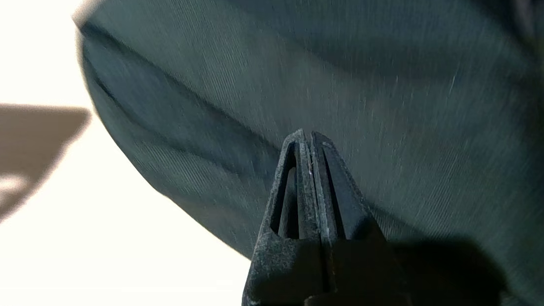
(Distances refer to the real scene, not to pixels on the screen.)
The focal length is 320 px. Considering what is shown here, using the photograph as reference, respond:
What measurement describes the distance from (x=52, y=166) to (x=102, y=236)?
0.263ft

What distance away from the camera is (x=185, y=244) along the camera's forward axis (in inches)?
8.23

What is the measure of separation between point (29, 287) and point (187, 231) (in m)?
0.098

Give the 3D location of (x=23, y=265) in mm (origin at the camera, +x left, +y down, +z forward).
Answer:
(157, 71, 206)

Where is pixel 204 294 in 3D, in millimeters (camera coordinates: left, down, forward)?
(40, 84, 191)

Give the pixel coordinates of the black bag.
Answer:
[359,71]

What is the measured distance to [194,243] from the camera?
0.686ft

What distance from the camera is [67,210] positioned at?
0.226m

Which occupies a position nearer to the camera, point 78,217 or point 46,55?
point 78,217

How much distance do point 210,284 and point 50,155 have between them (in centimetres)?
17.0

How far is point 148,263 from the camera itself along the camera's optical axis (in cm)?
20.3

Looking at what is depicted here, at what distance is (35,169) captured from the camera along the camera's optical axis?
9.81 inches

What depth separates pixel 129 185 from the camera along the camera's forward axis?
0.776 feet

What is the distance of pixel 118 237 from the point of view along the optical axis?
0.700 ft

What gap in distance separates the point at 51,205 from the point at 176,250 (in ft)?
0.328

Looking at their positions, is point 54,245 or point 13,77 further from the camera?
point 13,77

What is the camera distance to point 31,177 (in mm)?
245
